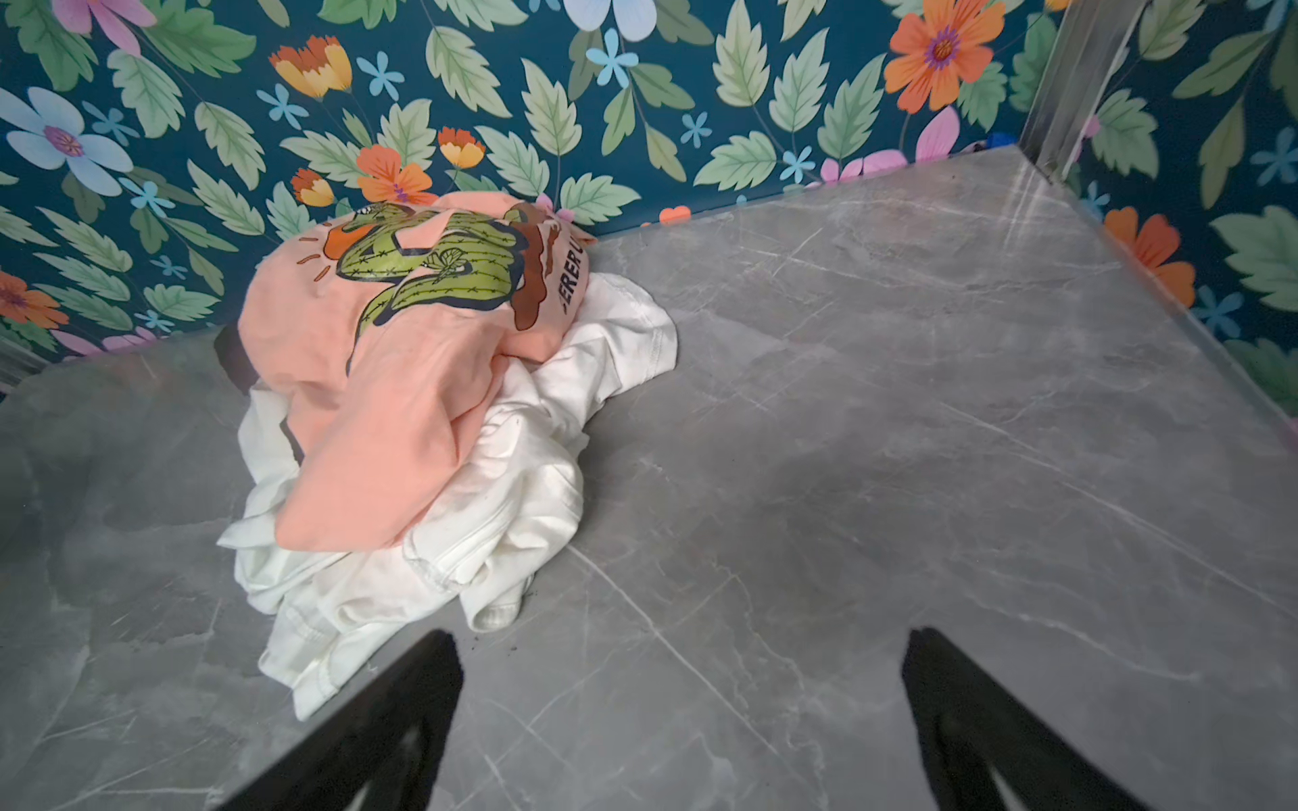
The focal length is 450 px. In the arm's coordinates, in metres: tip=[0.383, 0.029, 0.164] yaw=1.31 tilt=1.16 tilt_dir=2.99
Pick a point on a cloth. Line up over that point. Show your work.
Cloth: pixel (385, 370)
Spot straight below the gripper: (751, 721)
Gap right in the picture ≈ -0.177 m
Gap up in the picture ≈ 0.149 m
Picture right, in the arm's axes = (cos(yaw), sin(yaw)) = (cos(1.31), sin(1.31)) = (0.258, 0.966)
Picture up, in the arm's axes = (-sin(yaw), cos(yaw)) = (-0.966, 0.258)
Move = gap right * picture right + gap up * picture up = -0.177 * (0.258, 0.966) + 0.149 * (-0.966, 0.258) = (-0.190, -0.133) m
New position = tip + move = (0.383, 0.029) + (-0.190, -0.133) = (0.193, -0.104) m
Length of the move = sqrt((-0.190)^2 + (-0.133)^2) = 0.232 m
Lined up before the move (within 0.02 m)? 0.232 >= 0.02, so no
